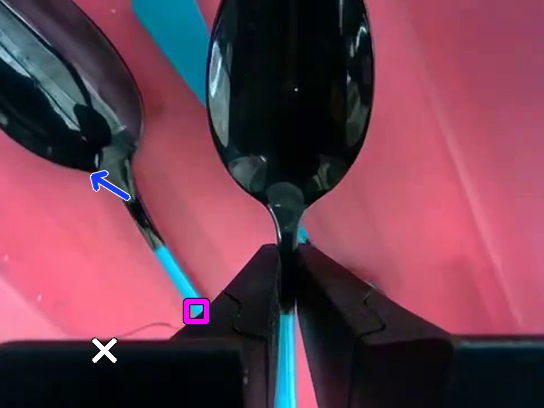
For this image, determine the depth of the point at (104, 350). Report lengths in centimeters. 3
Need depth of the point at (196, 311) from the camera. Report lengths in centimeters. 15
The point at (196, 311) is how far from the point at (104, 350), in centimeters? 11
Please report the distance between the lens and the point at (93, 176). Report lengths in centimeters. 13
